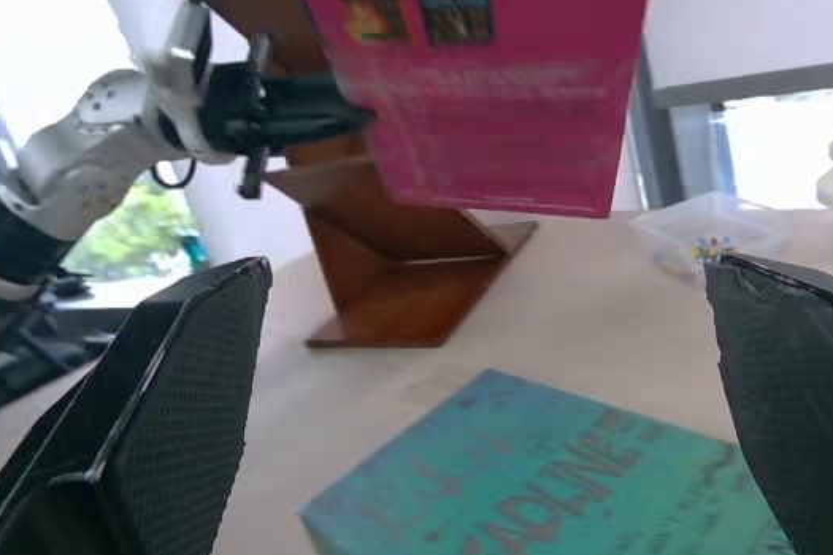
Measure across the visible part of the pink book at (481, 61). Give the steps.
True size ≈ 17.3 cm
Edges: (335, 69), (638, 53)
Size in pixels = √((638 − 335)² + (69 − 53)²) = 303 px
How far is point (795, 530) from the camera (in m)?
0.075
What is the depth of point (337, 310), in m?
0.699
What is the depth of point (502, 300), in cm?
63.5
